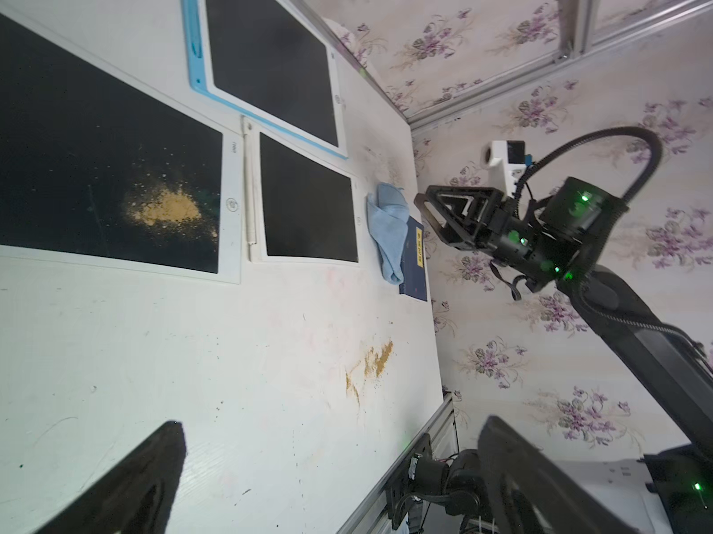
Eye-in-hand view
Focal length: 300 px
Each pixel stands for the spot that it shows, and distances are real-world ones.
Q1. How far is it from the spot at (177, 186) over to the spot at (628, 241)?
A1. I get 86 cm.

Q2. The spot at (628, 241) or the spot at (243, 45), farther from camera?
A2. I'd go with the spot at (628, 241).

Q3. What's the range from the camera to the spot at (177, 186)?
A3. Approximately 26 cm.

Q4. Depth to the spot at (219, 389), please.
A4. Approximately 27 cm.

Q5. I want to know how far the spot at (458, 21) is from the camera.
A5. That's 61 cm.

Q6. the depth at the spot at (210, 414)?
A6. I'd say 26 cm.

Q7. How far off is the spot at (31, 276) from whoever took this picture?
A7. Estimated at 17 cm.

